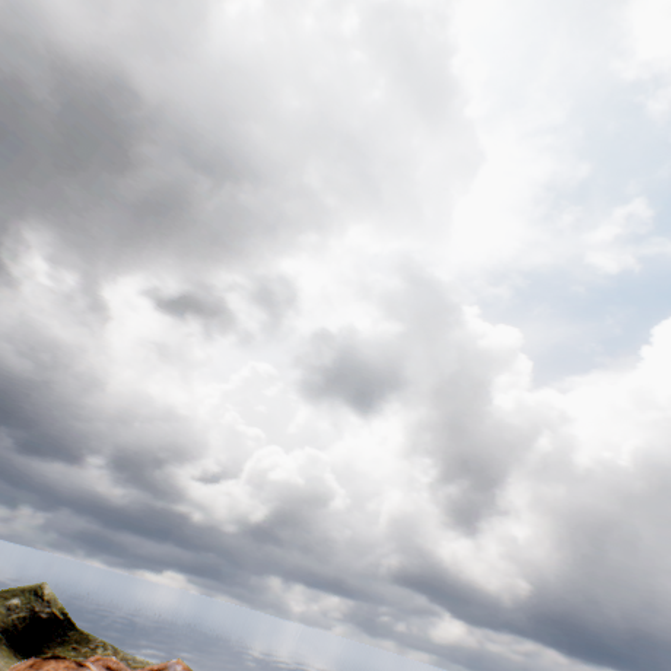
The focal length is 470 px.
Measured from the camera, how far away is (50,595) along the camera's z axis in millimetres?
41521

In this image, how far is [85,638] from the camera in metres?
39.5

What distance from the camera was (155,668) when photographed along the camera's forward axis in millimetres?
35657

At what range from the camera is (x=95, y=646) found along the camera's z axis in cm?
3887

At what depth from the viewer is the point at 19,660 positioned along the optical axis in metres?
34.4

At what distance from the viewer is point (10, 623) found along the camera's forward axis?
37.4m

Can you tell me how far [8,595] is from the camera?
40.5 m

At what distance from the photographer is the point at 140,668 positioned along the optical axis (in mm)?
35005
